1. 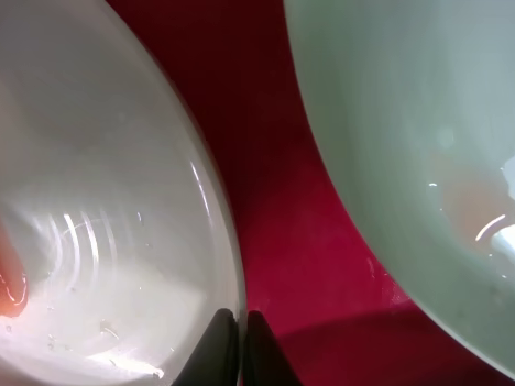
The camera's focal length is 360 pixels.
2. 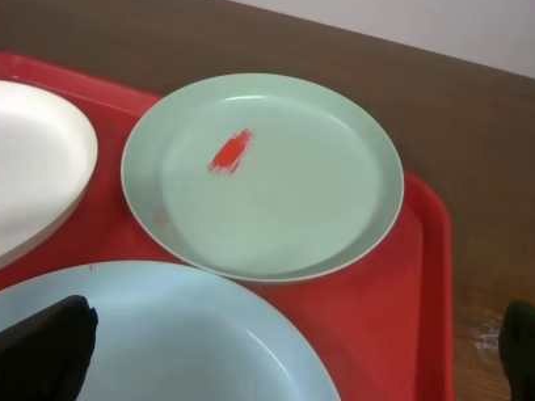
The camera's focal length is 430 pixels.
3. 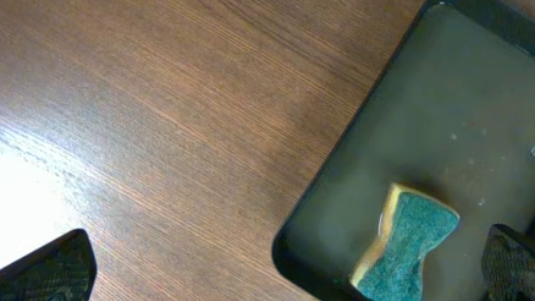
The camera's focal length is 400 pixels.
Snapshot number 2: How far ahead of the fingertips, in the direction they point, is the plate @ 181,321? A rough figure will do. 0.09 m.
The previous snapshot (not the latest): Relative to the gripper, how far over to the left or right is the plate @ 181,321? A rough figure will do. Left by 0.06 m.
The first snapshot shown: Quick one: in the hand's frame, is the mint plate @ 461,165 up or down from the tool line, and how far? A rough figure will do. Up by 0.05 m.
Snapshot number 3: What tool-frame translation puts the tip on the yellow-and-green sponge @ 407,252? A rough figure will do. Right by 0.09 m, then down by 0.17 m, then forward by 0.16 m.
